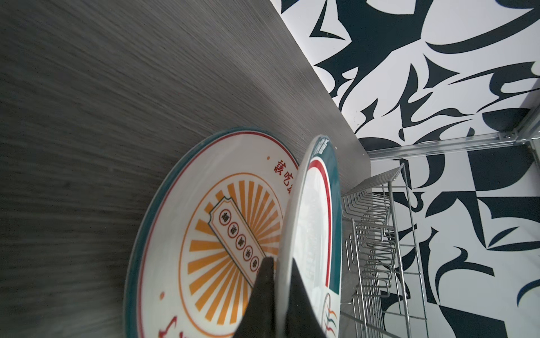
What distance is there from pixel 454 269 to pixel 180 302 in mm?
796

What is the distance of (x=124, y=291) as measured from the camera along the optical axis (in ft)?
0.347

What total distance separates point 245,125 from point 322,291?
0.172m

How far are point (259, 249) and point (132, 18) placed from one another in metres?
0.197

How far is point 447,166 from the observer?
2.162 ft

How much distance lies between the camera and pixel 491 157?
1.970 feet

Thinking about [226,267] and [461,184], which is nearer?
[226,267]

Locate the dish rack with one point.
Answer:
(371, 234)

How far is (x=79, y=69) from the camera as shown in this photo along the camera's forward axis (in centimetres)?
10.0

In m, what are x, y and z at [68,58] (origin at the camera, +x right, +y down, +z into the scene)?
(-0.108, -0.049, 0.097)

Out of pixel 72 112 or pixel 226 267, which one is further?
pixel 226 267

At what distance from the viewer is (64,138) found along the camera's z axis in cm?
9.3

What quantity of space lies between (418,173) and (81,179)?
0.872 m

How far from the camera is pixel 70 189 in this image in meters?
0.093

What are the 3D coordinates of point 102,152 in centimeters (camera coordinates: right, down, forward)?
(-9.7, -0.5, 10.4)

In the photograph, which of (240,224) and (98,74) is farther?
(240,224)

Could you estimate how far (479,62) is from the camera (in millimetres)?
379

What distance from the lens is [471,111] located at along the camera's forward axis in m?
0.515
